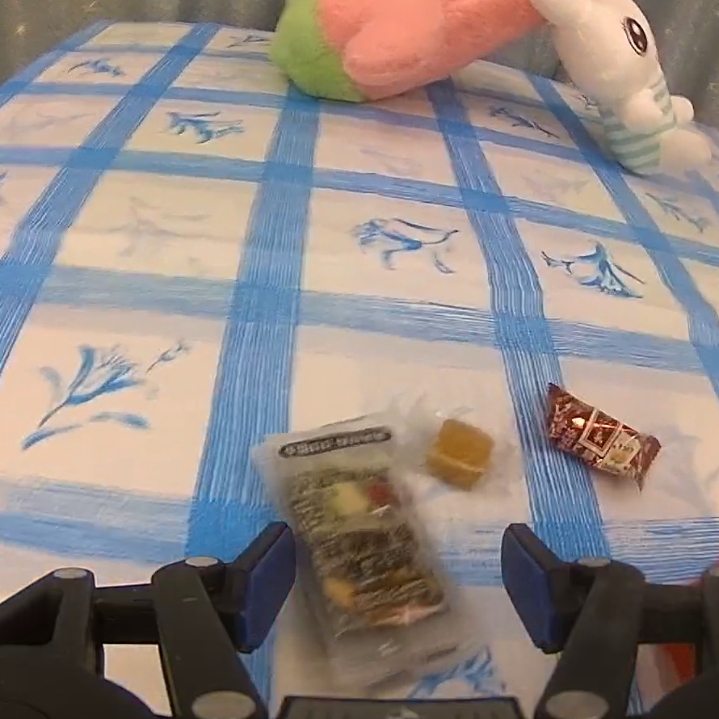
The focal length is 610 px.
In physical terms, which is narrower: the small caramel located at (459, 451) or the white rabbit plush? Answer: the small caramel
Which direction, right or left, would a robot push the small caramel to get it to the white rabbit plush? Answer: right
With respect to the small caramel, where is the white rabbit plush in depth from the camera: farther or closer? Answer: farther
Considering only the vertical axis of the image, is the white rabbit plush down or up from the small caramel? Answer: up
